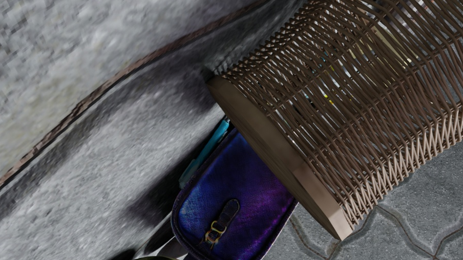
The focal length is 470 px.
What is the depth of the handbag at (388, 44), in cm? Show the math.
Endpoints: (350, 49), (413, 64)
Real size ≈ 12.4 cm
Size in pixels = √((413 − 350)² + (64 − 49)²) = 65 px
Distance from the camera = focal length × real size / size in pixels = 470 × 12.4 / 65 = 89.7 cm
